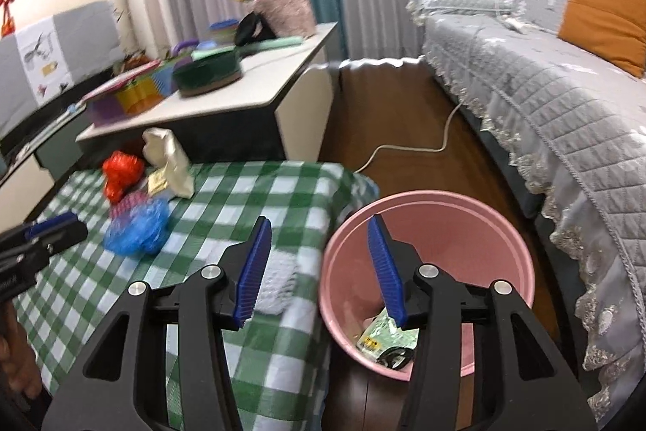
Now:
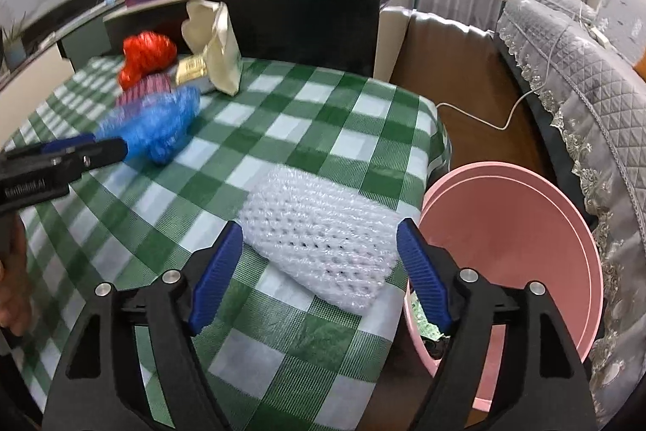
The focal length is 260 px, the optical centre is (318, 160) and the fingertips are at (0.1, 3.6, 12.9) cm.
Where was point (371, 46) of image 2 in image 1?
[278, 137]
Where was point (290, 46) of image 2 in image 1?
[224, 147]
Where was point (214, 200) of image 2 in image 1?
[190, 270]
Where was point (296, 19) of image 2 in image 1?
[223, 125]
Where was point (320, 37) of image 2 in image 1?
[241, 139]
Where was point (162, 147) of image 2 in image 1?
[151, 243]
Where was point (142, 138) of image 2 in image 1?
[137, 239]
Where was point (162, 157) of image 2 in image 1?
[153, 249]
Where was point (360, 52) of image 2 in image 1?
[273, 142]
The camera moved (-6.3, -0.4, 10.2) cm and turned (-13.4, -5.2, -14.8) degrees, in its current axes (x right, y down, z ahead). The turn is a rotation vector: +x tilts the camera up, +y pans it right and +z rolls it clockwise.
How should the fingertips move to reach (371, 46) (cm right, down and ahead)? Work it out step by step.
Match in image 1: (278, 137)
Lens distortion: too large to triangulate
Depth by eye ~ 25.8 cm
Right of the camera ~ 5.7 cm
Down from the camera ~ -12.3 cm
From the fingertips = (right, down, depth) - fingertips = (5.7, -12.3, 25.8) - (0.1, 3.6, 12.9) = (5.6, -15.9, 12.9) cm
Is that point where the fingertips would close? no
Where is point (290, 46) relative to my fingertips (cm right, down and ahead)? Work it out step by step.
Match in image 1: (224, 147)
Lens distortion: too large to triangulate
Depth by eye ~ 28.8 cm
Right of the camera ~ -3.4 cm
Down from the camera ~ -13.5 cm
From the fingertips = (right, down, depth) - fingertips = (-3.4, -13.5, 28.8) - (0.1, 3.6, 12.9) = (-3.5, -17.1, 15.9) cm
Is that point where the fingertips would close? no
